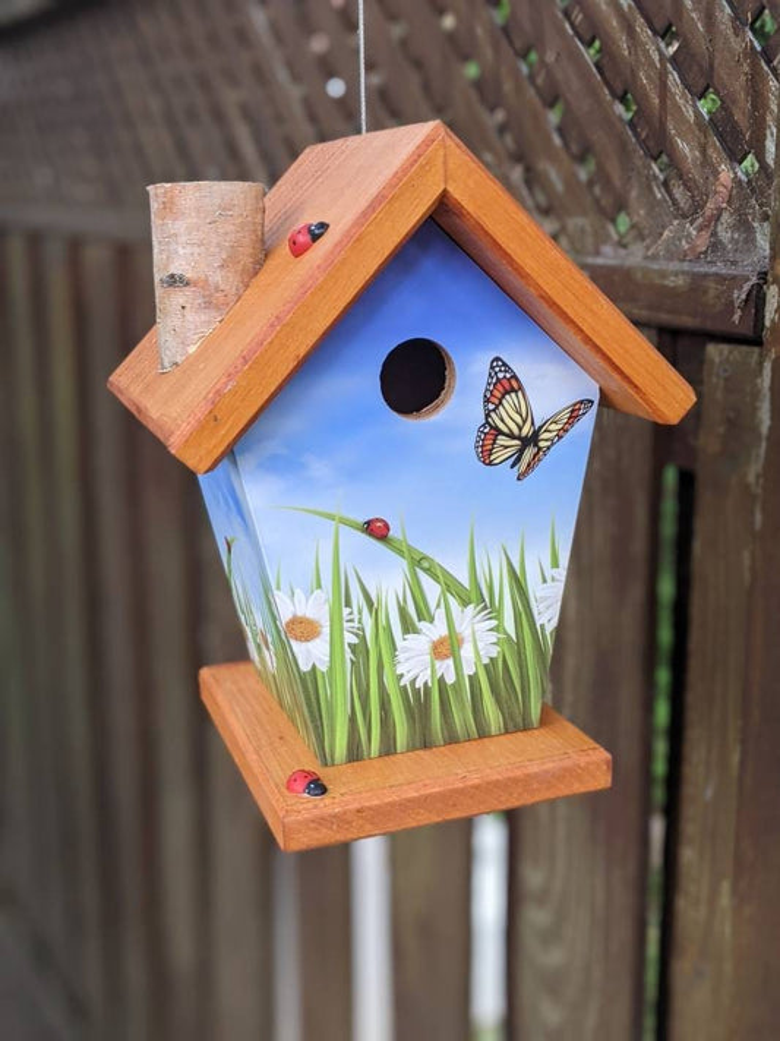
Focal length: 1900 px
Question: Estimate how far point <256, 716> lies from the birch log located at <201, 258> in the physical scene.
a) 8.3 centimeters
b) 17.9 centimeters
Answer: b) 17.9 centimeters

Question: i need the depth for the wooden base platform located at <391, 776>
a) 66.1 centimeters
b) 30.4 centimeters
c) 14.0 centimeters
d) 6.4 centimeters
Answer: a) 66.1 centimeters

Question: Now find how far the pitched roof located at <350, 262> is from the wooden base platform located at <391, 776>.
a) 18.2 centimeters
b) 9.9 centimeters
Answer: a) 18.2 centimeters

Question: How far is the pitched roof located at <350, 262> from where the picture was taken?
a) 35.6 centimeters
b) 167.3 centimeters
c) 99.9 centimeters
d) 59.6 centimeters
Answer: d) 59.6 centimeters

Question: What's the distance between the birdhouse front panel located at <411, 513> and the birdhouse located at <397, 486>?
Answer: 1.2 centimeters.

